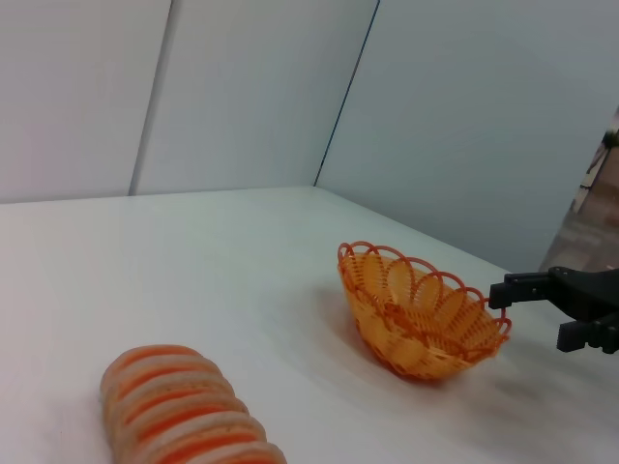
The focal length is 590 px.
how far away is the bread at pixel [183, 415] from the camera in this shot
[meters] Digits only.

0.247

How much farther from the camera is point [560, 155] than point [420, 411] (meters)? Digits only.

0.415

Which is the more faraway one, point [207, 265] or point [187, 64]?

point [187, 64]

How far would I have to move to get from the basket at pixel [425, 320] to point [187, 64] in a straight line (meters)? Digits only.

0.350

